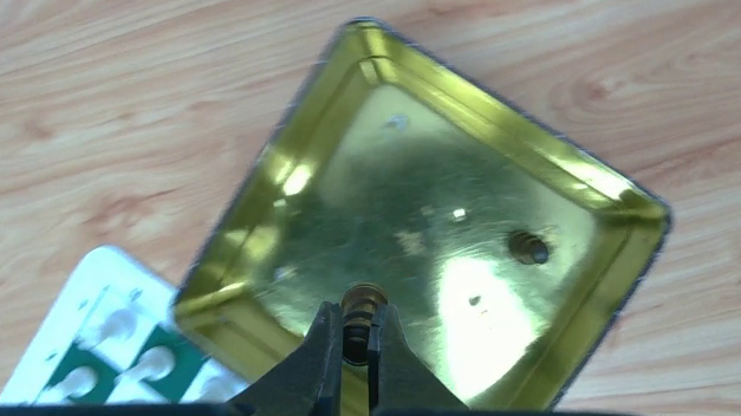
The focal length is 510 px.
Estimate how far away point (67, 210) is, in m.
0.30
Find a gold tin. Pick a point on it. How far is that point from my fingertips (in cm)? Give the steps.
Where the fingertips would meet: pixel (363, 315), depth ≈ 14.9 cm
Gold tin: pixel (418, 193), depth ≈ 27.4 cm
Ahead = object depth - fingertip depth = 27.4 - 14.9 = 12.5 cm
Right of the fingertips ≈ 2.5 cm
Down from the fingertips ≈ -4.9 cm
Straight-line distance = √(ahead² + right² + down²) = √(12.5² + 2.5² + (-4.9)²) = 13.7 cm
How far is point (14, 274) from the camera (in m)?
0.30
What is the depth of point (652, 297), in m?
0.27
